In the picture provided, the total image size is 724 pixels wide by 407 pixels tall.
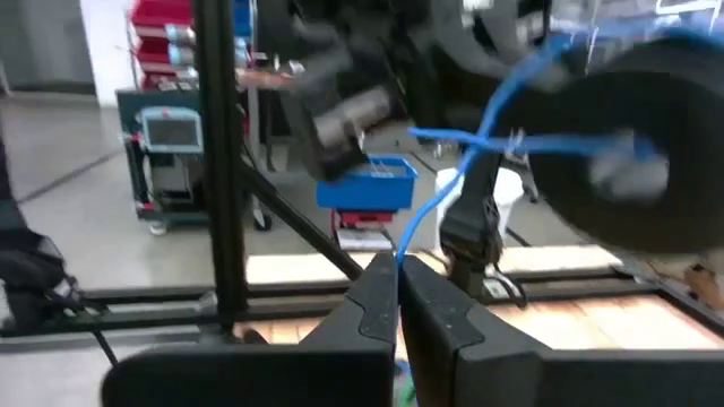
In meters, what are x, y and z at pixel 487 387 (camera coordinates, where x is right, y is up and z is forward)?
(0.017, -0.025, 0.049)

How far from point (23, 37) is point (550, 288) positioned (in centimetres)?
604.0

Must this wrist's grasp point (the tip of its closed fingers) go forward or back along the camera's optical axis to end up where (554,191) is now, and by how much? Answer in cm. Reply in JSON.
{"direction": "forward", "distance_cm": 2.9}

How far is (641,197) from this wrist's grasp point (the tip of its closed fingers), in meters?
0.079

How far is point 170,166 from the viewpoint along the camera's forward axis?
2.238m

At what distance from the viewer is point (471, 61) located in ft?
0.522

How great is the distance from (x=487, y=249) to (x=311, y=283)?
27.4 centimetres

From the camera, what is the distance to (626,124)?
0.352ft

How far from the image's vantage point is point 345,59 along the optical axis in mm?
170

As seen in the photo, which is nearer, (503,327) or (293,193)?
(503,327)

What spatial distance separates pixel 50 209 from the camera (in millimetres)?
2456

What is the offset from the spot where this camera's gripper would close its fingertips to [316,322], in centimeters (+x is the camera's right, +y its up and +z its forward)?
(-7.9, -15.0, 41.6)

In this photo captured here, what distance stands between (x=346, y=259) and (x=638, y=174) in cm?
42.6

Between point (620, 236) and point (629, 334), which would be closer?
point (620, 236)

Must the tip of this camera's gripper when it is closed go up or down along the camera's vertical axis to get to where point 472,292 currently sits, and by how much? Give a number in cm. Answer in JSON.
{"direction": "down", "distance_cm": 11.8}

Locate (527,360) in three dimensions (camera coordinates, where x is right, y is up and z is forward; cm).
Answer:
(1.8, -1.7, 4.0)

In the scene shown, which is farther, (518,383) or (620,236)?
(620,236)

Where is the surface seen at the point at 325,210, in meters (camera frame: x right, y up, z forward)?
(-0.278, -0.041, 2.658)

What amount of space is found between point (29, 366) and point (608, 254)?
6.158ft

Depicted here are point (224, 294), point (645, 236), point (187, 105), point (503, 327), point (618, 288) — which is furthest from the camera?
point (187, 105)

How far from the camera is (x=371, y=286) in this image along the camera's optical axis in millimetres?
81

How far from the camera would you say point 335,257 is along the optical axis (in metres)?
0.504

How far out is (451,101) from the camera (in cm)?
17.6

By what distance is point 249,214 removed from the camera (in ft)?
8.033

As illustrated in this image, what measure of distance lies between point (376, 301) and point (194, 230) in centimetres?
250.3

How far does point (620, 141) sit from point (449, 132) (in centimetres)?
7.7

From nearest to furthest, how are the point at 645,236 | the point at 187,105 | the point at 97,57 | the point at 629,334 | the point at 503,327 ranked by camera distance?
the point at 503,327
the point at 645,236
the point at 629,334
the point at 187,105
the point at 97,57
